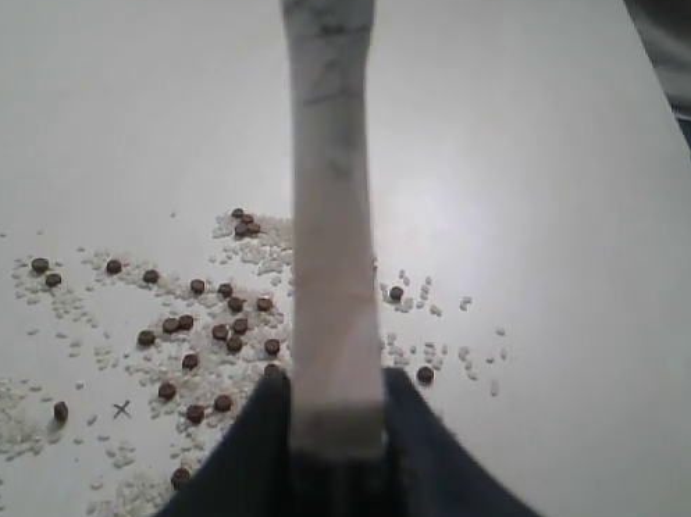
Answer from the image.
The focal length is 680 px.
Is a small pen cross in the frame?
yes
